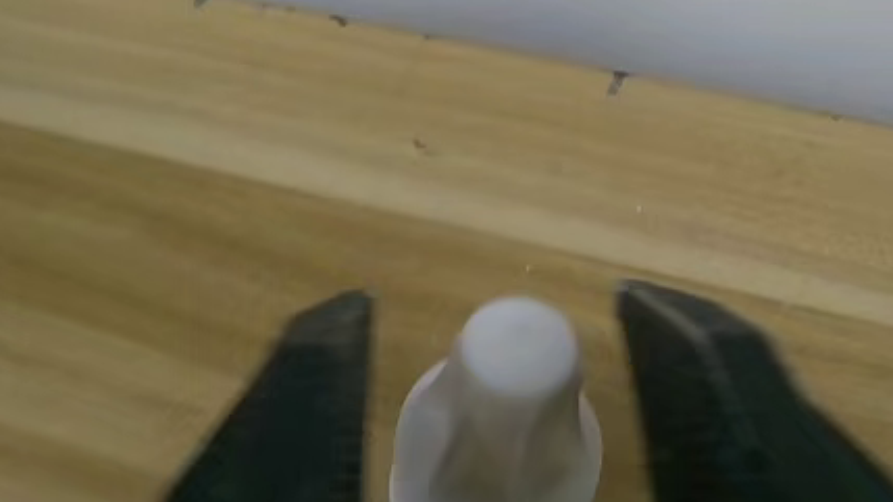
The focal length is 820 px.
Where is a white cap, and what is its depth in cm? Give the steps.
Pixel: (496, 461)
Endpoints: (396, 431), (600, 458)
Span in pixels = √((600 − 396)² + (458 − 431)²) = 206 px
Real span ≈ 2.5 cm
Depth = focal length × real span / span in pixels = 820 × 2.5 / 206 = 10.0 cm
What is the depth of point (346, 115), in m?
0.17
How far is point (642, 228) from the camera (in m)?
0.15
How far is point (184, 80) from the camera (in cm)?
17.7
